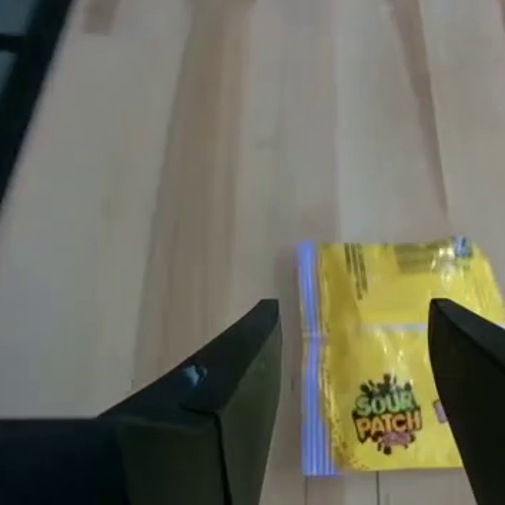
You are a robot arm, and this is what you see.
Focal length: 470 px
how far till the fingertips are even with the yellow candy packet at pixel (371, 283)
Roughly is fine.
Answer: 5 centimetres
